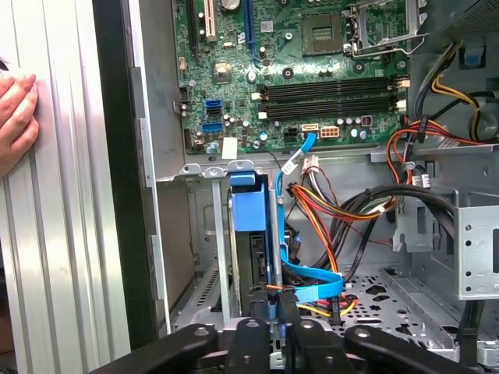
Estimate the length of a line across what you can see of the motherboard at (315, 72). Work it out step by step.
Physical span ≈ 25.2 cm
Edges: (178, 77), (407, 70)
Span in the image = √((407 - 178)² + (77 - 70)²) = 229 px
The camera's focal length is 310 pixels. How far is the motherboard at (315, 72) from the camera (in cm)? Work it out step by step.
Depth = focal length × physical span / span in the image = 310 × 25.2 / 229 = 34.1 cm
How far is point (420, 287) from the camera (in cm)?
31.7
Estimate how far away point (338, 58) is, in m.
0.332
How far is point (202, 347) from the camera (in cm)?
10.2
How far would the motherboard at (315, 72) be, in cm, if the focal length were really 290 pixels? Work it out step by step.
Depth = focal length × physical span / span in the image = 290 × 25.2 / 229 = 31.9 cm
